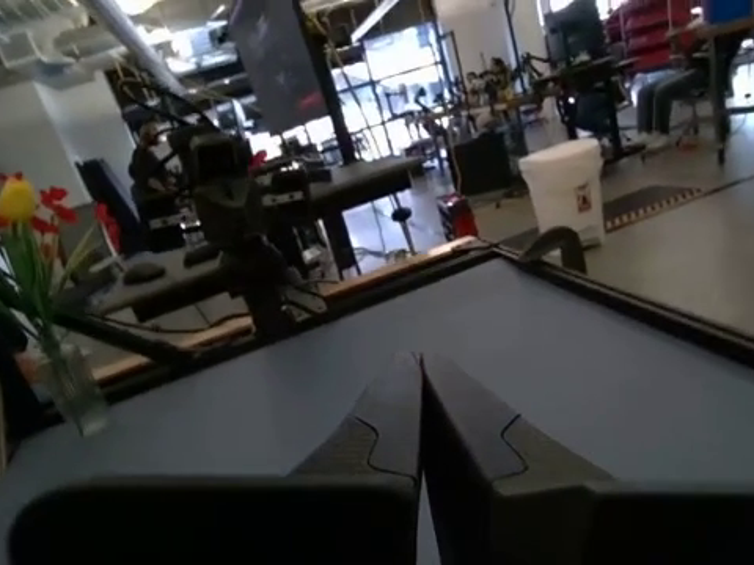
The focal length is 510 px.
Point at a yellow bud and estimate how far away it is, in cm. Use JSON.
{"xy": [16, 198], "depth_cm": 54.0}
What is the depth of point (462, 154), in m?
5.193
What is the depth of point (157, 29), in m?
5.016
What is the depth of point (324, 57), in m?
1.097
